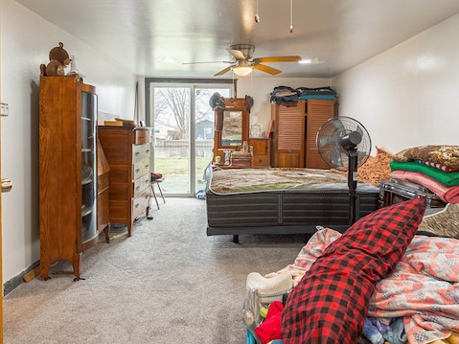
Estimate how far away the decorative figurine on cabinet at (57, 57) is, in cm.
248.8
